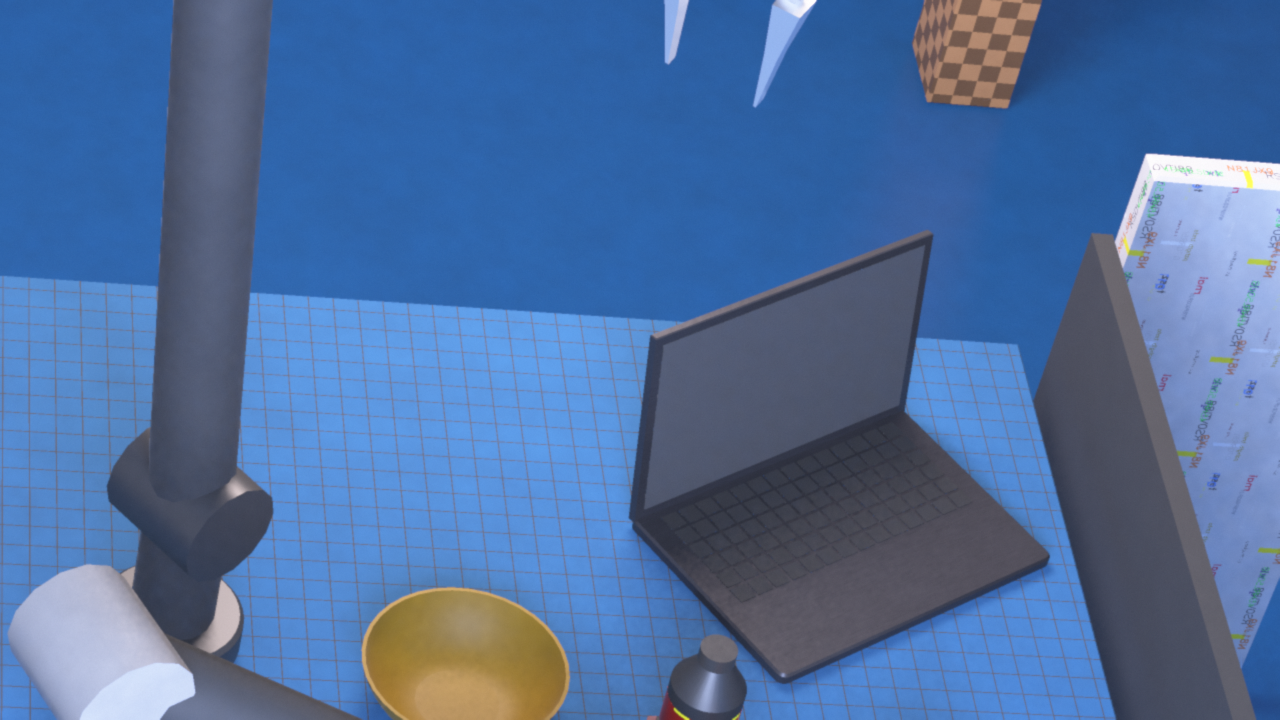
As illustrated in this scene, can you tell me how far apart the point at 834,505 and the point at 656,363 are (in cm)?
24.7

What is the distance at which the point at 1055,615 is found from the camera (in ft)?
11.396

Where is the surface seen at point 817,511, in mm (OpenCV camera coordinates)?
(152, 130, 3495)

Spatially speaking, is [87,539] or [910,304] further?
[910,304]

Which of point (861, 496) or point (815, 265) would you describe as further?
point (815, 265)

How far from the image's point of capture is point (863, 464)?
3549mm

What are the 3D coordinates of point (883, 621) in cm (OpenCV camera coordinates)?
(20.3, 21.9, 341.1)

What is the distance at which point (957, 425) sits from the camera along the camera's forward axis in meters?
3.630

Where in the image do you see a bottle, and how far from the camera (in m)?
(706, 684), 3.180 m

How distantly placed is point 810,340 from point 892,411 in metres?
0.165

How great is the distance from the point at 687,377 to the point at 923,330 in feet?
5.639

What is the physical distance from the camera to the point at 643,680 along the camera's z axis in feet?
10.906

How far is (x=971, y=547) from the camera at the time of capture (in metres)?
3.498

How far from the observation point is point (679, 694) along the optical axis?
3.189 metres

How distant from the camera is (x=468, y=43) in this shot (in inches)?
209.84

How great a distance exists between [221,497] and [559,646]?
12.90 inches

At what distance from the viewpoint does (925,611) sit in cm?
342.9

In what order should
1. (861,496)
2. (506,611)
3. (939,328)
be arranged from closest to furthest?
(506,611), (861,496), (939,328)
